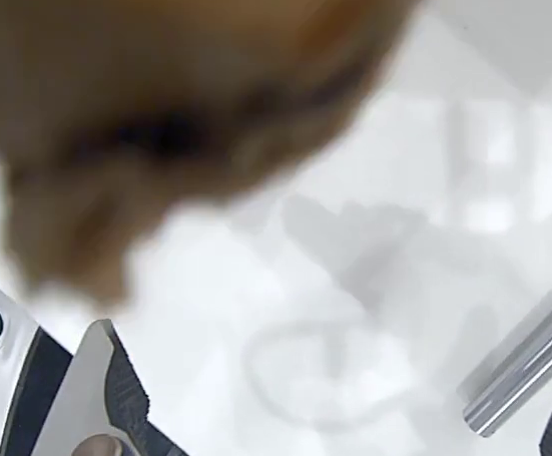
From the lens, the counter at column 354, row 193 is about 21.5 centimeters away.
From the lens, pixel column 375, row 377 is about 22.5 centimeters away.
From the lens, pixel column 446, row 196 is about 19.5 centimeters away.
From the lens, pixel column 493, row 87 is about 18.0 centimeters away.
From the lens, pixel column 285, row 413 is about 25.3 centimeters away.
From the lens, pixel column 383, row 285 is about 21.5 centimeters away.
